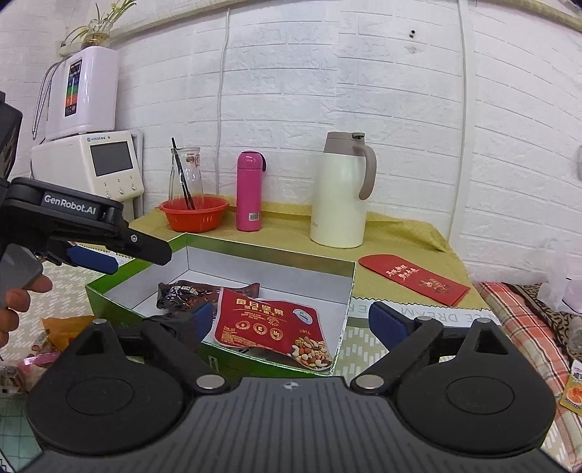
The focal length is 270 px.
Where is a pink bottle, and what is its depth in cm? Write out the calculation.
Position in the image: (251, 165)
Edges: (248, 231), (252, 150)
Apparent size = sqrt((252 - 248)**2 + (231 - 150)**2) = 81 px
Real size ~ 19.8 cm
Distance from the camera = focal length * real size / apparent size = 270 * 19.8 / 81 = 66.0 cm
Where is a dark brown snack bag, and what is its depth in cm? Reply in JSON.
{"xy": [182, 294], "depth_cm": 32.9}
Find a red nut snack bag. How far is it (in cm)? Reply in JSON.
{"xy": [283, 327], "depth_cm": 27.9}
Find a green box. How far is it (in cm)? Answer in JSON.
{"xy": [320, 283], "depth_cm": 37.4}
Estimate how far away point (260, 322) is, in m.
0.272
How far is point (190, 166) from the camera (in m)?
0.620
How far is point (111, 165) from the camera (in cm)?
65.0
